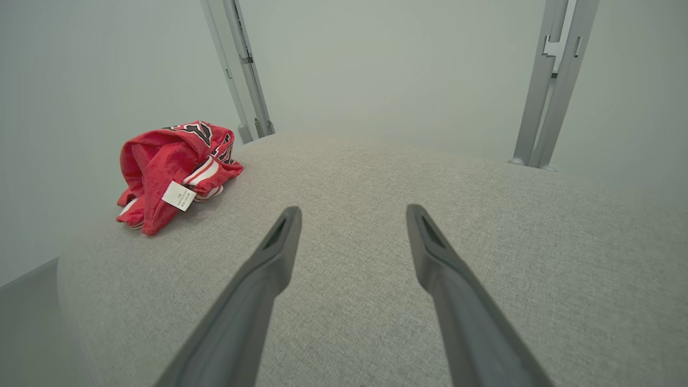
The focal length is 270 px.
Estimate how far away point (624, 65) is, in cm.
43.9
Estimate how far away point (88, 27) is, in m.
0.704
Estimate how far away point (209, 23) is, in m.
0.938
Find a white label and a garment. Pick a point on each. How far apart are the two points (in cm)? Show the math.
White label: at (178, 195), depth: about 32.3 cm
Garment: at (180, 153), depth: about 34.1 cm
Offset in the image plane: about 5.4 cm
Depth offset = 34.1 - 32.3 = 1.8 cm
Distance = sqrt(offset in the image plane^2 + depth offset^2) = sqrt(5.4^2 + 1.8^2) = 5.7 cm
